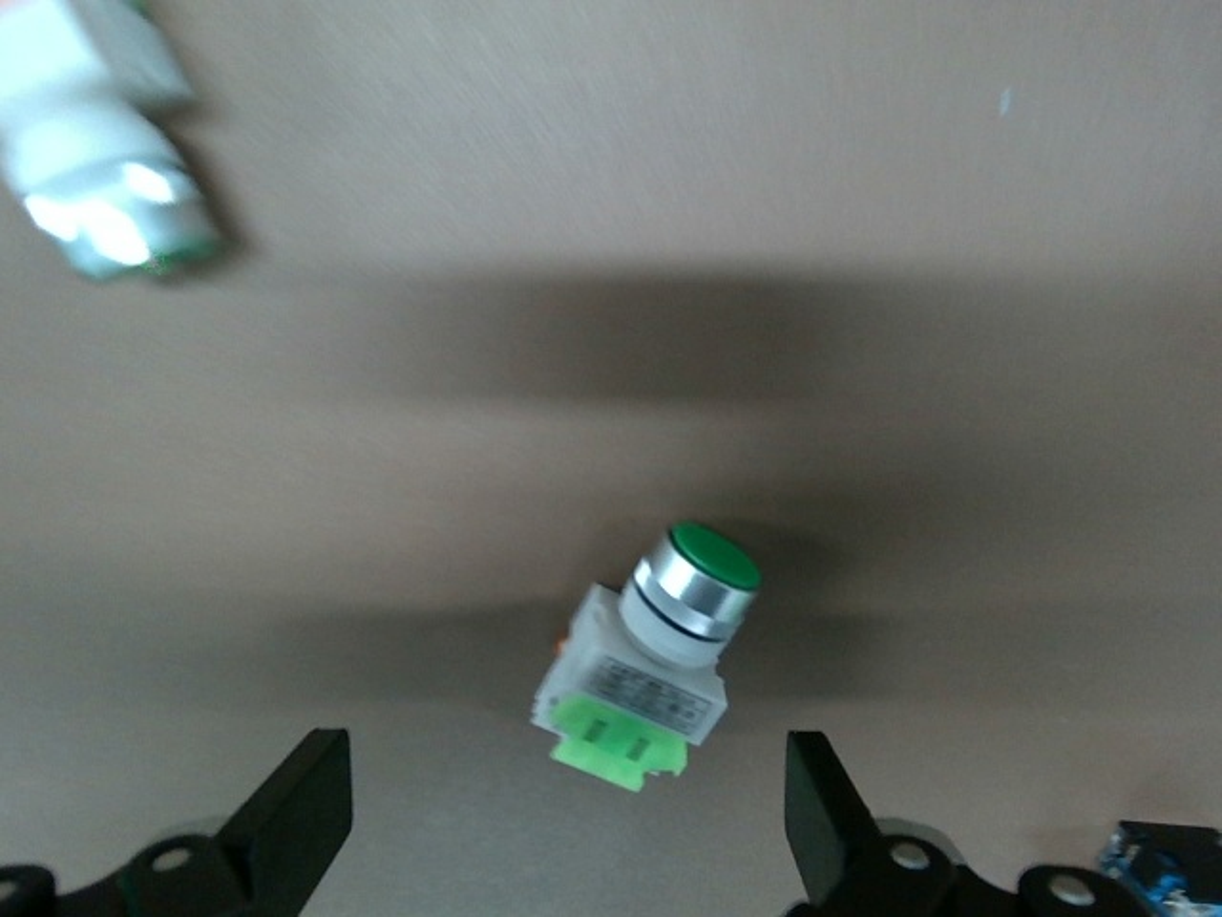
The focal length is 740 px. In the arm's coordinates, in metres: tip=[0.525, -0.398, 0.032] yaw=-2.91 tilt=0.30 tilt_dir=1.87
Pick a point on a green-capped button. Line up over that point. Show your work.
Green-capped button: pixel (650, 646)
Spot straight below the gripper: (572, 697)
Error right in the image ≈ 0.019 m
Error up in the image ≈ 0.011 m
Image right, in the arm's axes = (cos(yaw), sin(yaw)) = (cos(-2.91), sin(-2.91)) = (-0.973, -0.230)
Image up, in the arm's axes = (-sin(yaw), cos(yaw)) = (0.230, -0.973)
Move = error right * image right + error up * image up = 0.019 * (-0.973, -0.230) + 0.011 * (0.230, -0.973) = (-0.016, -0.015) m
New position = tip + move = (0.525, -0.398) + (-0.016, -0.015) = (0.509, -0.413) m
Length of the move = sqrt((-0.016)^2 + (-0.015)^2) = 0.022 m
Lined up to begin with (within 0.02 m)? 0.022 >= 0.02, so no
